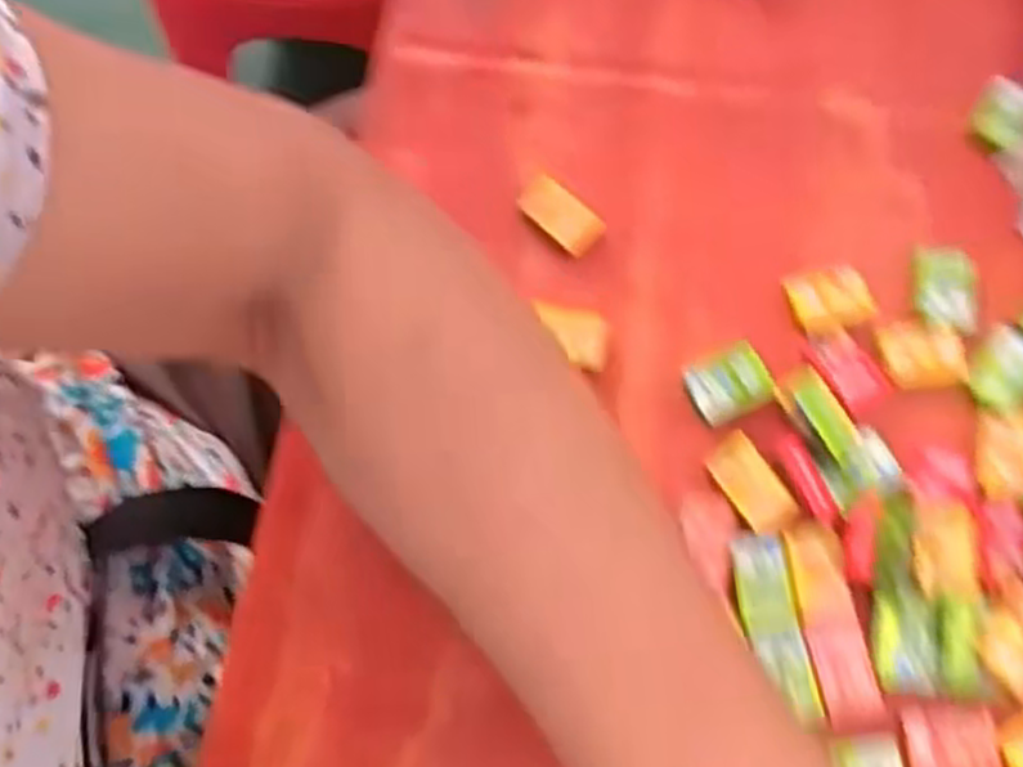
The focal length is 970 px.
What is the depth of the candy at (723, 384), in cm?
31.6
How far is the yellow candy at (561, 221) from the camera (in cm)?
33.9
